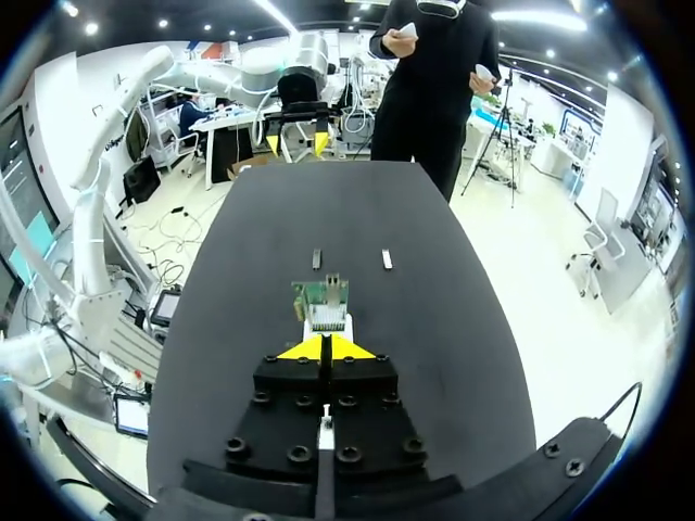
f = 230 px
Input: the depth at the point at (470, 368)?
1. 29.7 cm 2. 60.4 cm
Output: 1
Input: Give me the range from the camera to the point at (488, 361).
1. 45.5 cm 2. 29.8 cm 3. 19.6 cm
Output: 2
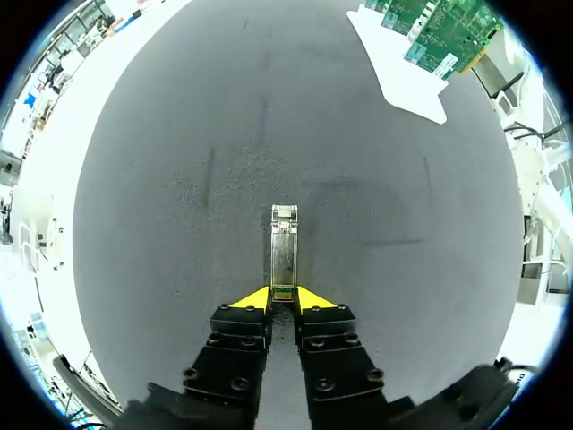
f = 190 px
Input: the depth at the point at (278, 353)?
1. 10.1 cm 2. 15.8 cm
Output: 1
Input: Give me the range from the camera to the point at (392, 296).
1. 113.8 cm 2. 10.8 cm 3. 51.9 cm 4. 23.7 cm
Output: 2
